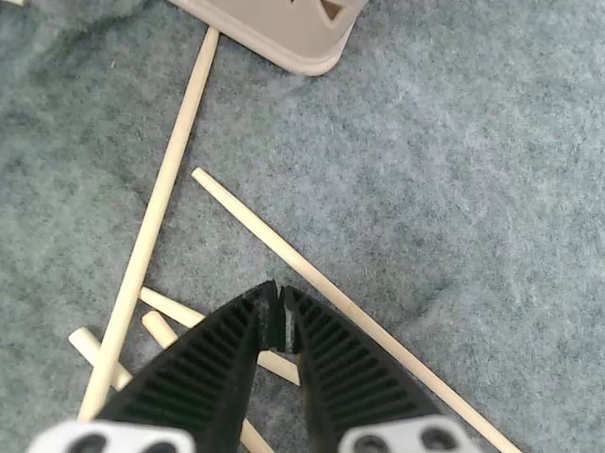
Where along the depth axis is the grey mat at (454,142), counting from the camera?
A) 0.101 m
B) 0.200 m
B) 0.200 m
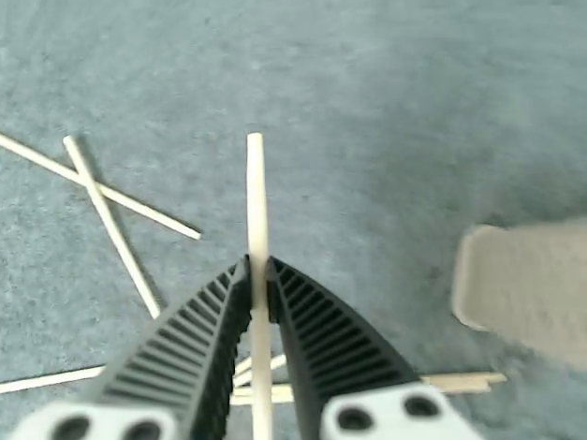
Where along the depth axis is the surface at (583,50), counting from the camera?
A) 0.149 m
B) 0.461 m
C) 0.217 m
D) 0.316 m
D) 0.316 m
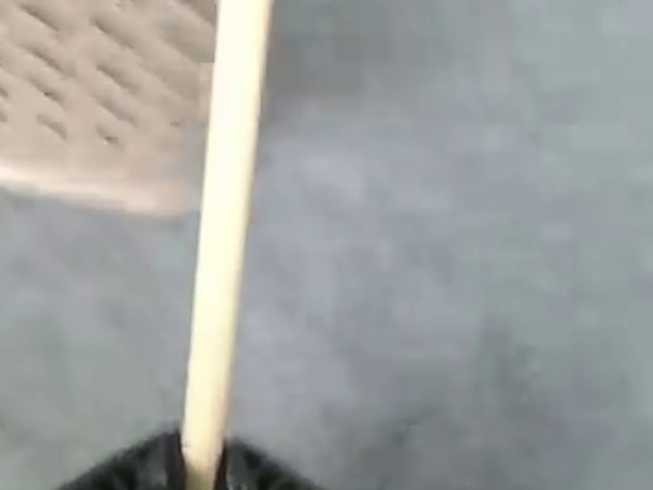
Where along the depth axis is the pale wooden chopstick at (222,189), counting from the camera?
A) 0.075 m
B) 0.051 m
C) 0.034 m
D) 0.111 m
D) 0.111 m
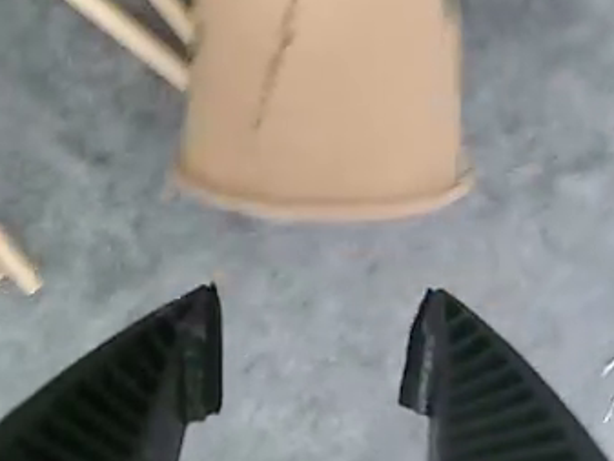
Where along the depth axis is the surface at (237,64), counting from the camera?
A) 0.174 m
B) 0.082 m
A) 0.174 m
